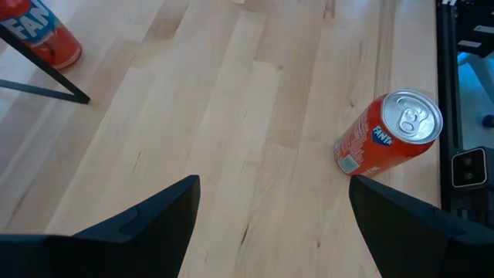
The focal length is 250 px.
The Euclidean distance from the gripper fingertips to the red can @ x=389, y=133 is 15.9 cm.
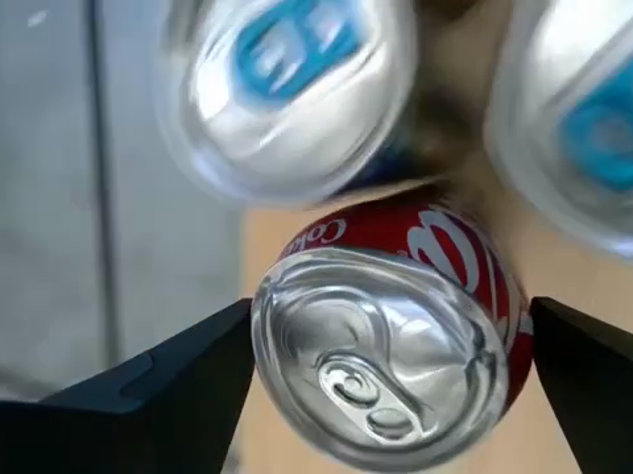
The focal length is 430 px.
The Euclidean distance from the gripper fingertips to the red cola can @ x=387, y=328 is 2.4 cm.
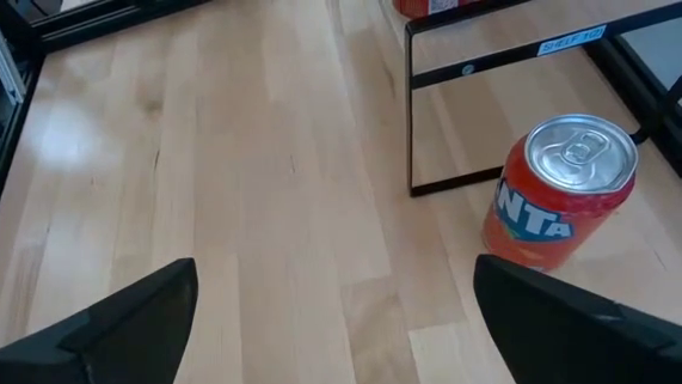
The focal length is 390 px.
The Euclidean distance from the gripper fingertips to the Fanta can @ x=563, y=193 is 17.3 cm.
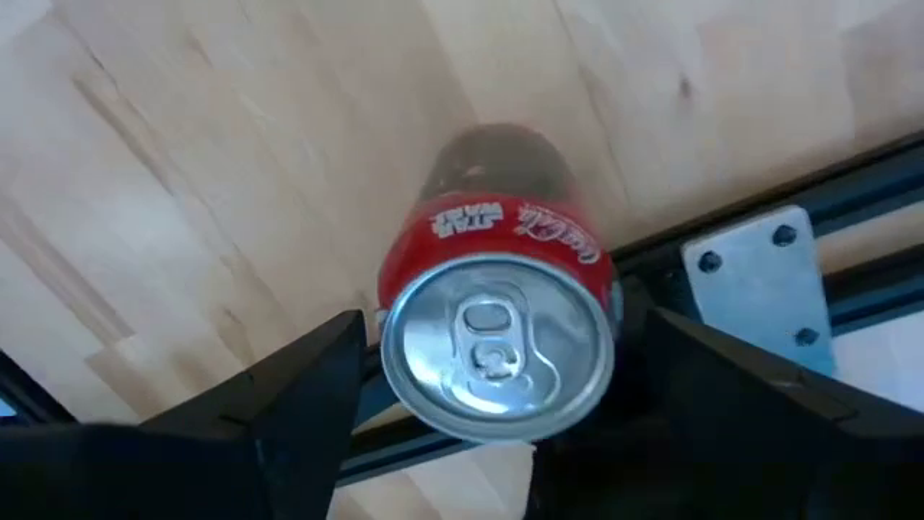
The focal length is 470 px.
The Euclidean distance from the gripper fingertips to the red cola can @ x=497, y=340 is 0.3 cm.
